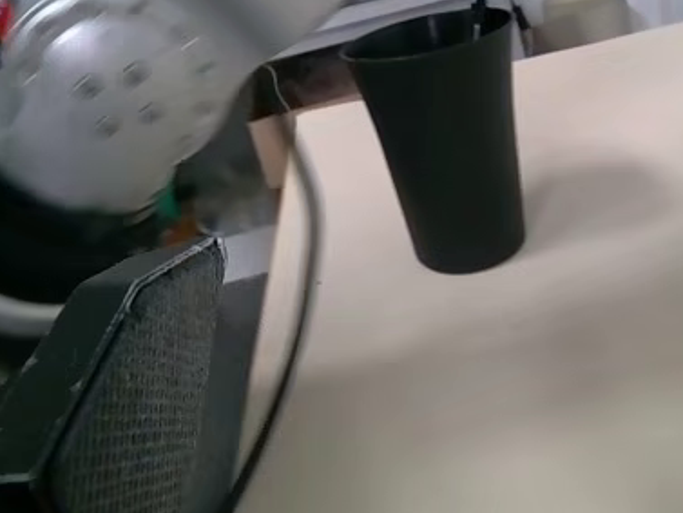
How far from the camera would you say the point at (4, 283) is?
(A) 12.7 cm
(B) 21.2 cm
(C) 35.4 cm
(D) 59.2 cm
B
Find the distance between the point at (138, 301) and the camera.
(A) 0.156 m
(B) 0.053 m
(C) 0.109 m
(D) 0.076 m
D
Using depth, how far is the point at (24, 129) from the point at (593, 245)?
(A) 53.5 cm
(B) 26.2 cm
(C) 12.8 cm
B
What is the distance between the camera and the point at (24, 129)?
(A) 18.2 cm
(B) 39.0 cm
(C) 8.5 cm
A
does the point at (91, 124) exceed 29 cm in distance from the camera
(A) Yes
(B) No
B
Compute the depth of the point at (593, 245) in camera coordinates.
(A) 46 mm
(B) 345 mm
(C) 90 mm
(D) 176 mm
B
